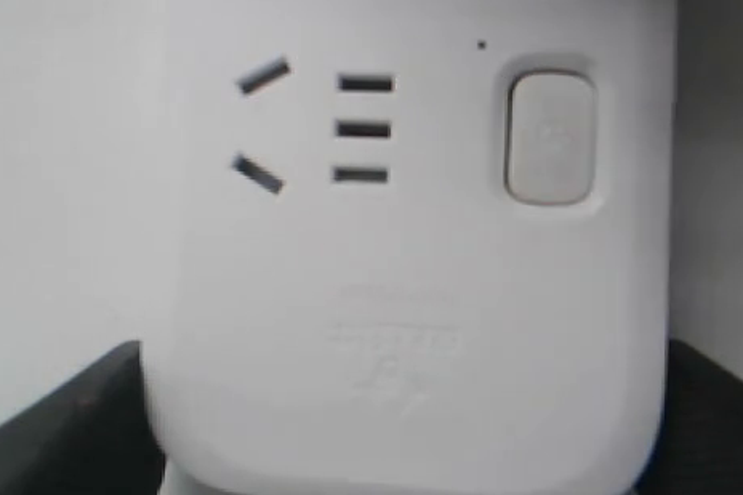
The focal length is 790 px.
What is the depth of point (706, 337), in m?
0.13
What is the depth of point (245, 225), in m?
0.11
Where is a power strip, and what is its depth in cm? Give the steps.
Position in the image: (423, 60)
Opposite edges: (183, 182), (668, 198)
Span in pixels = √((668 - 183)² + (198 - 182)²) = 485 px
True span ≈ 6.5 cm
Depth = focal length × true span / span in pixels = 790 × 6.5 / 485 = 10.6 cm
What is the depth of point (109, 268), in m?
0.14
